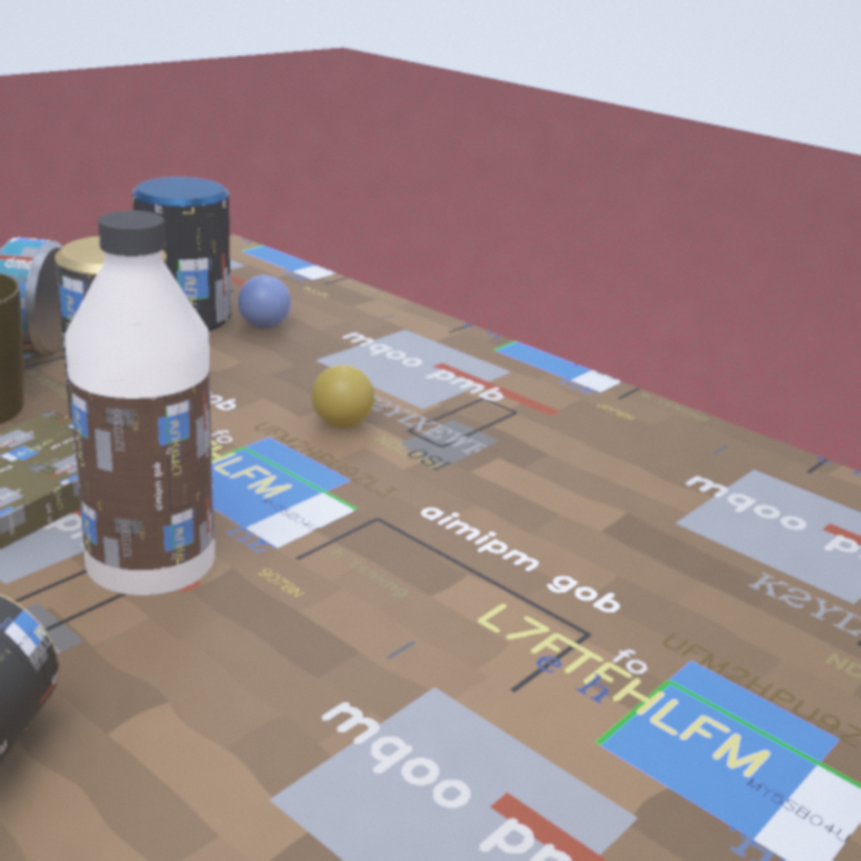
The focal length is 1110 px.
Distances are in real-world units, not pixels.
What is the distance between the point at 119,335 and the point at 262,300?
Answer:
37.3 cm
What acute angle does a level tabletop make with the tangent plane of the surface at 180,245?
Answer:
90 deg
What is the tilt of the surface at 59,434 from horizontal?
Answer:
0 deg
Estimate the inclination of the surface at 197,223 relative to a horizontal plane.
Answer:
90 deg
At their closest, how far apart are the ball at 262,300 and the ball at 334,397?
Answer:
14.5 cm
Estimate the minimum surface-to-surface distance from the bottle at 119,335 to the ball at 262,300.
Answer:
29.2 cm
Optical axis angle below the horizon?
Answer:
27 deg
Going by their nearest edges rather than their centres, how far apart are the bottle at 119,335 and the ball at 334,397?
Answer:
14.2 cm
